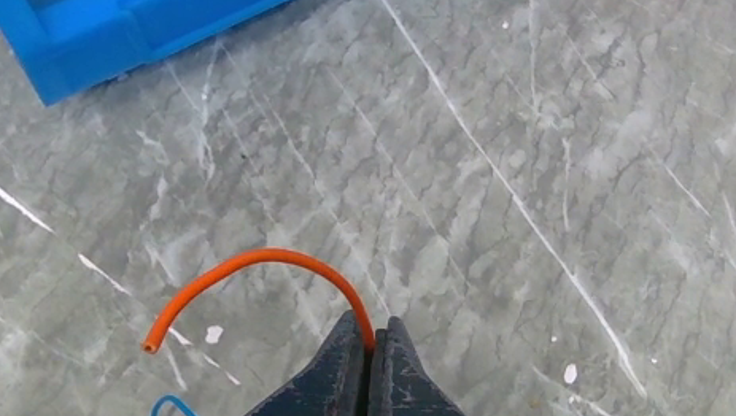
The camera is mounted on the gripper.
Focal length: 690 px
Q1. Please identify which of pixel (609, 396) and pixel (695, 107) is nearest the camera.
A1. pixel (609, 396)

Q2. i need the depth for pixel (695, 245)
Measure in cm. Digits only.
A2. 30.3

Q3. Is pixel (592, 148) nearer than 20 centimetres to the camera or not? Return a boolean.
A3. false

Q4. depth from camera for pixel (418, 254)
Measure in cm. Digits only.
A4. 28.6

